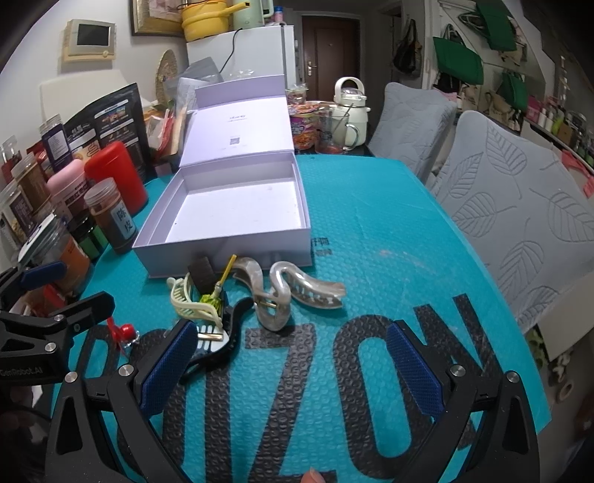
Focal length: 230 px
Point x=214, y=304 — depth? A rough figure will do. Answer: 21 centimetres.
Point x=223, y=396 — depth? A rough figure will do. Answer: 17 centimetres.
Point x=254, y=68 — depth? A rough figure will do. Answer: 79 centimetres.
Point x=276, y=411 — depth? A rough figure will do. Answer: 16 centimetres.
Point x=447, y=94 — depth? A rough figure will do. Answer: 112 centimetres.
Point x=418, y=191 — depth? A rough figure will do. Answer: 37 centimetres.
